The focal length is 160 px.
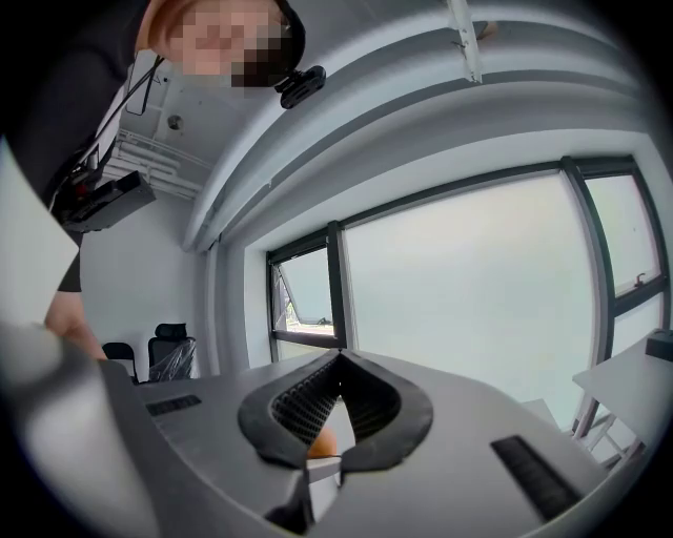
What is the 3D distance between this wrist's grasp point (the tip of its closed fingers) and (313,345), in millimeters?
1188

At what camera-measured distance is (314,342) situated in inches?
45.11

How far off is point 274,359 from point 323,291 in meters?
0.867

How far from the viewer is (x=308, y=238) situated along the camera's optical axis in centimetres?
127.8

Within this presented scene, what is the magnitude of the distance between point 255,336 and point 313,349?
58.3cm

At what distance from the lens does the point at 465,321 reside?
0.692 meters

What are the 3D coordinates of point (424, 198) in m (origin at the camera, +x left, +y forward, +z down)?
(-0.493, 0.810, -0.410)

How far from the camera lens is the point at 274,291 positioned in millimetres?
1536

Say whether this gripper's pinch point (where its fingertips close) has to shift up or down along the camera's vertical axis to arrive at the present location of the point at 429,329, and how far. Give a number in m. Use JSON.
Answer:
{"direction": "down", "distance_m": 0.288}

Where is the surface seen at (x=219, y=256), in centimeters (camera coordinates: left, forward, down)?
(148.9, 170.3, -15.0)

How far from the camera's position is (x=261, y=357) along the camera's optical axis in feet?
4.315

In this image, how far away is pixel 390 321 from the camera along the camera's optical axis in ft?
3.029

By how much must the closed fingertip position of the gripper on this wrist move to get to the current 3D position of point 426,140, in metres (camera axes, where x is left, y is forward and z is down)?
(-0.401, 0.440, -0.634)

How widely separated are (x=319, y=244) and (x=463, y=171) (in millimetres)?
1035

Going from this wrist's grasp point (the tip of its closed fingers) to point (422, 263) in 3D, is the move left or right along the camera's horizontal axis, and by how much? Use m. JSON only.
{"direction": "right", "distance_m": 0.485}

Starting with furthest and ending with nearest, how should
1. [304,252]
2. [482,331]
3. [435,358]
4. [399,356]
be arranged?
[304,252] → [399,356] → [435,358] → [482,331]

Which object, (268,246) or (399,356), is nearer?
(399,356)

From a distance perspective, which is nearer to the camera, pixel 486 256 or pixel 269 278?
pixel 486 256

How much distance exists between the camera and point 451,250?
0.764 meters

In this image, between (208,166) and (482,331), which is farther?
(208,166)

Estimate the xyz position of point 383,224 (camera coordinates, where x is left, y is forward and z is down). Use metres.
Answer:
(-0.291, 1.002, -0.293)

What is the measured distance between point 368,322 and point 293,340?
2.315ft

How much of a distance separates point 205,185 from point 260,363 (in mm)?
1562

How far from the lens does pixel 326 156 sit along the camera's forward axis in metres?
0.797

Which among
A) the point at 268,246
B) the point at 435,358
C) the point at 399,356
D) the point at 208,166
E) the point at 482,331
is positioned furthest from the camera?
the point at 208,166

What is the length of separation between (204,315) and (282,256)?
1421 millimetres

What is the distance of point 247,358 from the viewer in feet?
4.099
